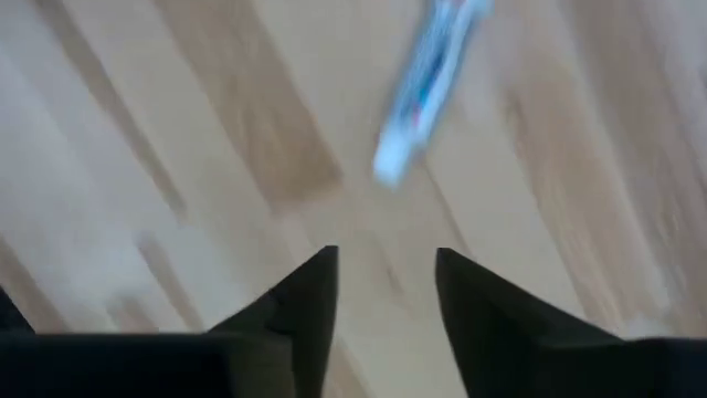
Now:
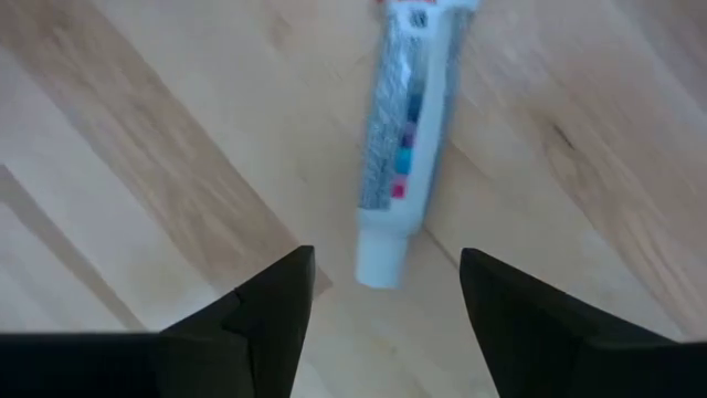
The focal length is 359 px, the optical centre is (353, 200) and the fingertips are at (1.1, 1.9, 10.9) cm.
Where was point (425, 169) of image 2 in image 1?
[436, 103]
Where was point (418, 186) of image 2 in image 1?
[427, 115]
